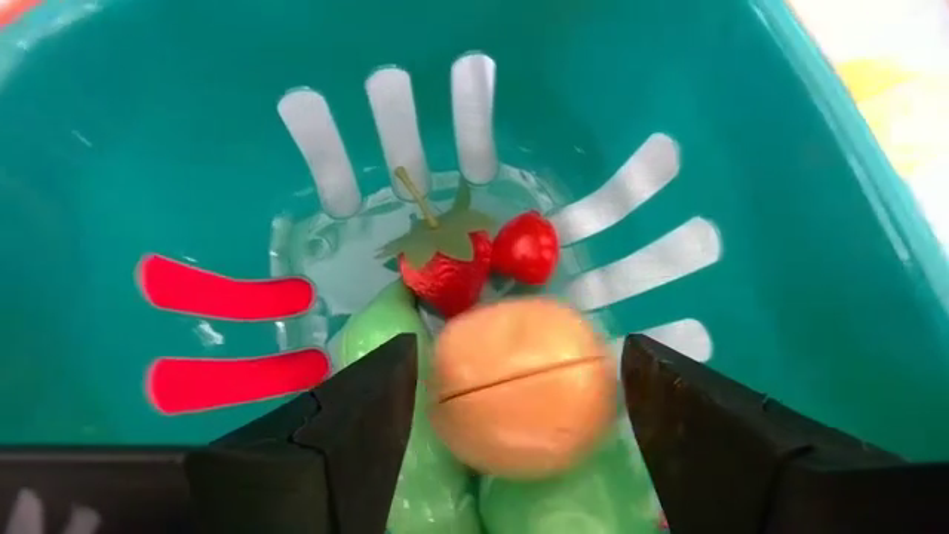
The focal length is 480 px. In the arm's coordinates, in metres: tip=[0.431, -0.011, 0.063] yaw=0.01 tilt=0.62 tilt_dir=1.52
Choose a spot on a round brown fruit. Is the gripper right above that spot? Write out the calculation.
Round brown fruit: at (522, 387)
Spot straight below the gripper: (523, 356)
Offset right in the image ≈ -0.001 m
Offset up in the image ≈ -0.007 m
Image right, in the arm's axes = (cos(yaw), sin(yaw)) = (cos(0.01), sin(0.01)) = (1.000, 0.010)
Image up, in the arm's axes = (-sin(yaw), cos(yaw)) = (-0.010, 1.000)
Move = offset right × image right + offset up × image up = -0.001 × (1.000, 0.010) + (-0.007) × (-0.010, 1.000) = (-0.001, -0.007) m
New position = tip + move = (0.431, -0.011) + (-0.001, -0.007) = (0.430, -0.018) m
Length of the move = √((-0.001)² + (-0.007)²) = 0.007 m
Lined up (within 0.02 m)? 0.007 < 0.02, so yes
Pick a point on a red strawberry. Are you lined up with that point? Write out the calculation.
Red strawberry: at (444, 278)
Spot straight below the gripper: (523, 356)
Offset right in the image ≈ -0.020 m
Offset up in the image ≈ 0.026 m
Image right, in the arm's axes = (cos(yaw), sin(yaw)) = (cos(0.01), sin(0.01)) = (1.000, 0.010)
Image up, in the arm's axes = (-sin(yaw), cos(yaw)) = (-0.010, 1.000)
Move = offset right × image right + offset up × image up = -0.020 × (1.000, 0.010) + 0.026 × (-0.010, 1.000) = (-0.020, 0.026) m
New position = tip + move = (0.431, -0.011) + (-0.020, 0.026) = (0.411, 0.015) m
Length of the move = √((-0.020)² + 0.026²) = 0.033 m
Lined up (within 0.02 m)? 0.033 ≥ 0.02, so no
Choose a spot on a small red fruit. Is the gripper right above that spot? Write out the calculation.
Small red fruit: at (522, 248)
Spot straight below the gripper: (523, 356)
Offset right in the image ≈ 0.006 m
Offset up in the image ≈ 0.040 m
Image right, in the arm's axes = (cos(yaw), sin(yaw)) = (cos(0.01), sin(0.01)) = (1.000, 0.010)
Image up, in the arm's axes = (-sin(yaw), cos(yaw)) = (-0.010, 1.000)
Move = offset right × image right + offset up × image up = 0.006 × (1.000, 0.010) + 0.040 × (-0.010, 1.000) = (0.006, 0.040) m
New position = tip + move = (0.431, -0.011) + (0.006, 0.040) = (0.437, 0.029) m
Length of the move = √(0.006² + 0.040²) = 0.040 m
Lined up (within 0.02 m)? 0.040 ≥ 0.02, so no
